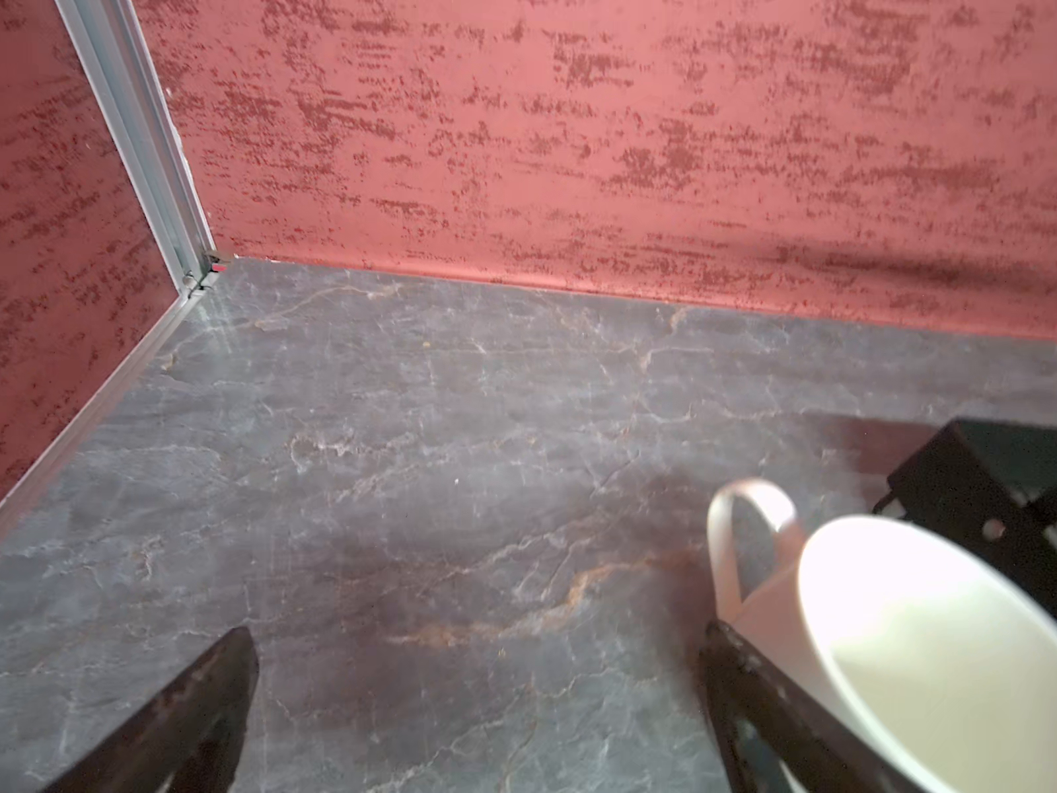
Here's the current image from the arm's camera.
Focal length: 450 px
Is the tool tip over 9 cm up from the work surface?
Yes.
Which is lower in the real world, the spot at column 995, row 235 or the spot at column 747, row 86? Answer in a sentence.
The spot at column 995, row 235 is lower.
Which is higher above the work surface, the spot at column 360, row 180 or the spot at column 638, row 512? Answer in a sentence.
The spot at column 360, row 180 is higher.
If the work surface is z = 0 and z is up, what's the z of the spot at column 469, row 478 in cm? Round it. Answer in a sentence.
It's 0 cm up.
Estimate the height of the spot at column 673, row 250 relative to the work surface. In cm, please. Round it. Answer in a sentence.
It's 4 cm up.
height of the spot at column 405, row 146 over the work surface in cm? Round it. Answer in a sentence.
It's 10 cm up.
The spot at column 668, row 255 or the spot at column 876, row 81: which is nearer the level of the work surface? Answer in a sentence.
It's the spot at column 668, row 255.
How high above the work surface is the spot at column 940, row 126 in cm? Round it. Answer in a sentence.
Its height is 15 cm.
